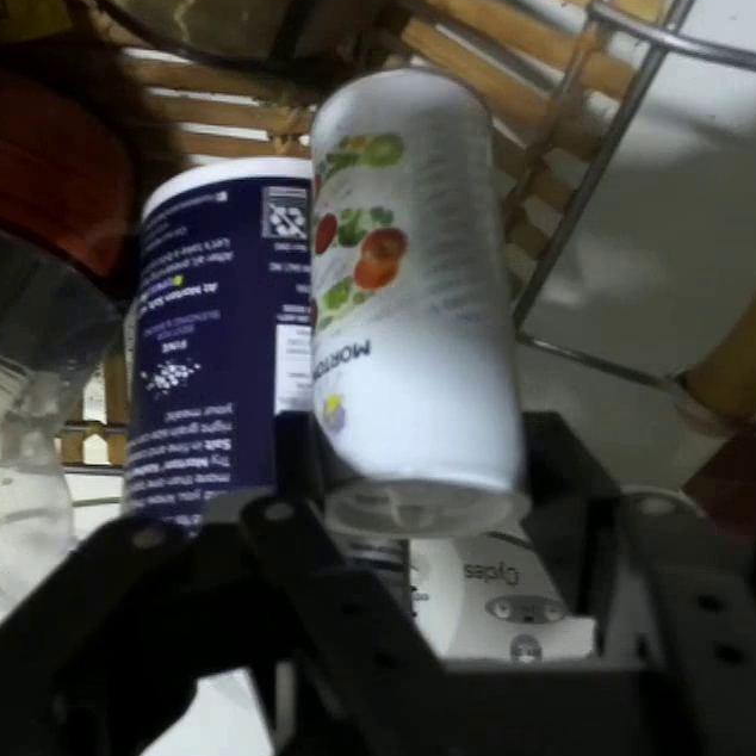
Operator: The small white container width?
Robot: 3.7 centimeters.
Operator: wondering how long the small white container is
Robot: 9.6 centimeters.
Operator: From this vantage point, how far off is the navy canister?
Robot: 23.5 centimeters.
